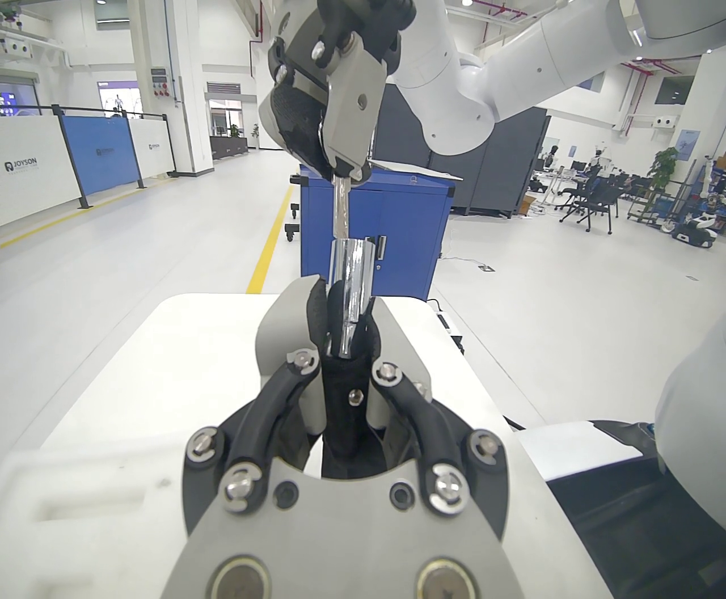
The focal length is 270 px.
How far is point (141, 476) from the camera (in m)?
0.250
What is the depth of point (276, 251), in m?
2.474
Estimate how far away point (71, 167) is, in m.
3.044
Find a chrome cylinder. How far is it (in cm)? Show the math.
Pixel: (351, 256)
Opposite edges: (343, 357), (354, 238)
Span in the image = sqrt((354 - 343)^2 + (357 - 238)^2) = 120 px
Real span ≈ 4.9 cm
Distance = focal length * real span / span in the image = 270 * 4.9 / 120 = 11.0 cm
